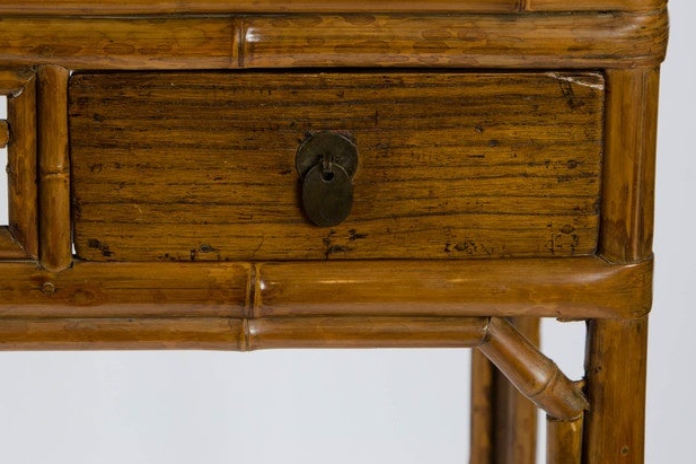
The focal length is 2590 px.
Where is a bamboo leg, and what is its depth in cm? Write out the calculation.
Position in the image: (616, 391)
Edge pixels: (614, 461), (618, 321)
Span in pixels = √((618 − 614)² + (461 − 321)²) = 140 px
Physical span ≈ 8.3 cm
Depth = focal length × physical span / span in pixels = 2590 × 8.3 / 140 = 153.6 cm
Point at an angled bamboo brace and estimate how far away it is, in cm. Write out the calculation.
Position in the image: (539, 387)
Edge pixels: (491, 317), (581, 457)
Span in pixels = √((581 − 491)² + (457 − 317)²) = 166 px
Physical span ≈ 9.9 cm
Depth = focal length × physical span / span in pixels = 2590 × 9.9 / 166 = 154.5 cm
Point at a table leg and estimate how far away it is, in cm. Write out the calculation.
Position in the image: (502, 411)
Edge pixels: (499, 463), (513, 318)
Span in pixels = √((513 − 499)² + (463 − 318)²) = 146 px
Physical span ≈ 11.1 cm
Depth = focal length × physical span / span in pixels = 2590 × 11.1 / 146 = 196.9 cm
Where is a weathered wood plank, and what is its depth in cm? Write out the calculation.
Position in the image: (399, 181)
Edge pixels: (75, 167), (598, 163)
Span in pixels = √((598 − 75)² + (167 − 163)²) = 523 px
Physical span ≈ 30.1 cm
Depth = focal length × physical span / span in pixels = 2590 × 30.1 / 523 = 149.1 cm
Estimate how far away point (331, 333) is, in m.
1.524
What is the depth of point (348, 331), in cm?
152.6
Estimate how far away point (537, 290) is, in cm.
151.6
